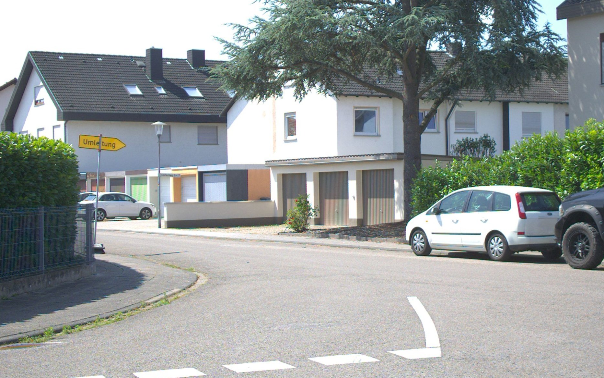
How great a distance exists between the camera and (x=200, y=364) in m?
9.58

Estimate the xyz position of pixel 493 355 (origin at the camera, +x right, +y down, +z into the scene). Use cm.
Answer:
(166, 143, 964)

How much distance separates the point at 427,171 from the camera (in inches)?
1401

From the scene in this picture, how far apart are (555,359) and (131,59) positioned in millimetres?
68545

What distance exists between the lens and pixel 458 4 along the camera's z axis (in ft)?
109

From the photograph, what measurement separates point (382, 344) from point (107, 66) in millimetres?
65806

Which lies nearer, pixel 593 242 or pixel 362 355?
pixel 362 355

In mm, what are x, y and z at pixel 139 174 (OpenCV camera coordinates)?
(-8921, -795, 60959)

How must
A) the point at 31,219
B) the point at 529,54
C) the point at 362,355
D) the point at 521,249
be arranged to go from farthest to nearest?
1. the point at 529,54
2. the point at 521,249
3. the point at 31,219
4. the point at 362,355

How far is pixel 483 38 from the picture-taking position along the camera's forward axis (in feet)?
106

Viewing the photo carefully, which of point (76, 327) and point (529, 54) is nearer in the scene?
point (76, 327)

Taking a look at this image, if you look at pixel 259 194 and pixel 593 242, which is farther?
pixel 259 194

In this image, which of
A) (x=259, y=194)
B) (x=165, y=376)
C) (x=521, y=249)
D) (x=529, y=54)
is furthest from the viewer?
(x=259, y=194)

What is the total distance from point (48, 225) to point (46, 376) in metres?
8.56

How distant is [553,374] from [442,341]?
203 cm

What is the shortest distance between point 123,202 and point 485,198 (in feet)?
110

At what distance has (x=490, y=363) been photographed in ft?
30.2

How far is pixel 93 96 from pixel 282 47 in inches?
1514

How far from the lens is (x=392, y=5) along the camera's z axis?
38.0m

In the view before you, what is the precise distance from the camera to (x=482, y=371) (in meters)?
8.86

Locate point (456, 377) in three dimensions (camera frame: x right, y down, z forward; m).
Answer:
(1.19, 1.45, 8.61)

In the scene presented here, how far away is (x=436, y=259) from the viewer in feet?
77.1

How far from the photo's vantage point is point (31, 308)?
1503 cm
